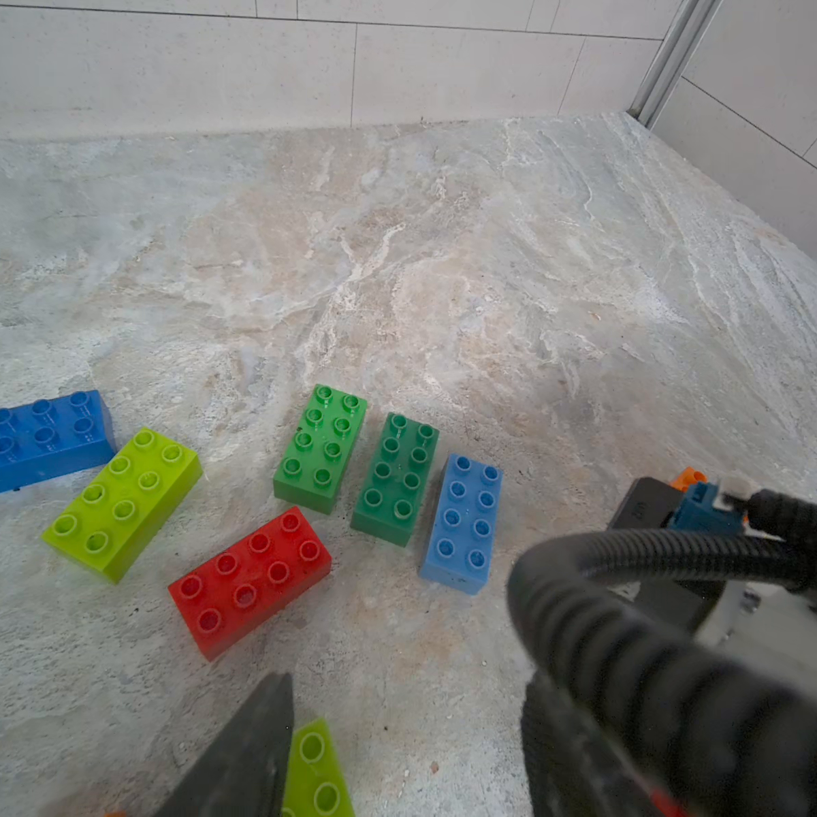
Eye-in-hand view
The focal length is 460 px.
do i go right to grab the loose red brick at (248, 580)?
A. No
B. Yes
A.

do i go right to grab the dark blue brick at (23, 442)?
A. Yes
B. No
B.

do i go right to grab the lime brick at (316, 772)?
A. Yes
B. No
B.

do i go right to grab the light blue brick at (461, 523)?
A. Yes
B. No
A.

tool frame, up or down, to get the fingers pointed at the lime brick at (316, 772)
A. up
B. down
B.

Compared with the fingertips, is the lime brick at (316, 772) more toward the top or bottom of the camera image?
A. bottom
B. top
A.

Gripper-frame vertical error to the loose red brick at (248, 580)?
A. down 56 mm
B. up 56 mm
A.

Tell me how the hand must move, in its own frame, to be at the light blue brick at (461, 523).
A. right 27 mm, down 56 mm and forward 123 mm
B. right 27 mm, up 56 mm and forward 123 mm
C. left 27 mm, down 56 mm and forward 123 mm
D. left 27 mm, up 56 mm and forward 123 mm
A.

